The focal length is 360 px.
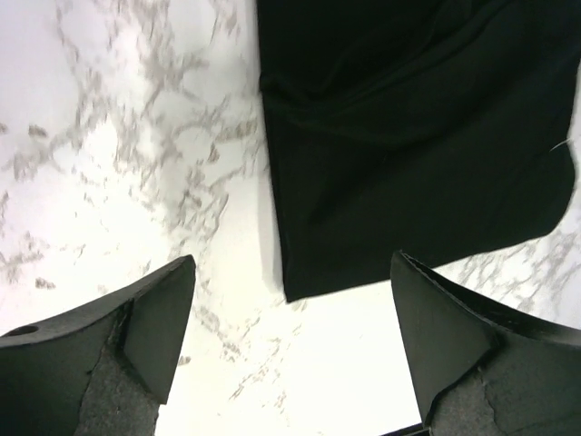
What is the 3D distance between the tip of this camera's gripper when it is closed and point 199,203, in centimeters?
9.9

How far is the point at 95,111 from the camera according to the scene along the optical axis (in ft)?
0.63

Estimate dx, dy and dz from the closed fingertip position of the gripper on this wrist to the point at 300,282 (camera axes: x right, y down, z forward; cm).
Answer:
(0.5, 2.5, 10.3)

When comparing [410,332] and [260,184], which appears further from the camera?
[260,184]

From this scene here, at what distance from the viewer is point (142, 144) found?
203 millimetres

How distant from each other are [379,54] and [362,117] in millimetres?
40

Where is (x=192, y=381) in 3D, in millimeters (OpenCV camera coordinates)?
(-78, 121, 265)

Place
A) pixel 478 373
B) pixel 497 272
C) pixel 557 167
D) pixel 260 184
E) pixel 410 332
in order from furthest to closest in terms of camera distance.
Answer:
pixel 497 272
pixel 557 167
pixel 260 184
pixel 410 332
pixel 478 373

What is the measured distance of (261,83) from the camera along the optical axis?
210 mm

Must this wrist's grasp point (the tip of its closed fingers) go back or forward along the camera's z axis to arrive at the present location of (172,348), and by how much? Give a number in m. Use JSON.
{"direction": "back", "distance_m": 0.025}

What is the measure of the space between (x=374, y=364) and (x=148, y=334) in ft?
0.84

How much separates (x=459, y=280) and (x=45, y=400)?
31.0 centimetres

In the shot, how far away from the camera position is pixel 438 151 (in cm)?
24.9

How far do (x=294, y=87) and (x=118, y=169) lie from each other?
0.11 metres

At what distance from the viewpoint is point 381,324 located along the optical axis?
300 millimetres

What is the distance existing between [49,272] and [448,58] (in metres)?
0.28

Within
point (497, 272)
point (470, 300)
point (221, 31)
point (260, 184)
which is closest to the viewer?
point (470, 300)

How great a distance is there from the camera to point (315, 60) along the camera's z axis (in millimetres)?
213

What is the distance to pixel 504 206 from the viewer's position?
11.35 inches

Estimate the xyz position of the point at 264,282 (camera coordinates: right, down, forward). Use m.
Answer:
(-0.022, 0.045, 0.255)

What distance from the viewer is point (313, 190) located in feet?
0.78

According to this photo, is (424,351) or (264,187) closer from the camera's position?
(424,351)

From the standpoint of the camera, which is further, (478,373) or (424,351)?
(424,351)

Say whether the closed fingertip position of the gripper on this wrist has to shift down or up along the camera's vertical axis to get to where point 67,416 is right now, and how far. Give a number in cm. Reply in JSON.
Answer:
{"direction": "down", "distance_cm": 2.1}

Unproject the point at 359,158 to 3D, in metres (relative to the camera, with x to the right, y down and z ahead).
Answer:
(0.044, -0.042, 0.242)

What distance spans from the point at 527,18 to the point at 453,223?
14.9 cm

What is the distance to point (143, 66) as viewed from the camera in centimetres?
19.1
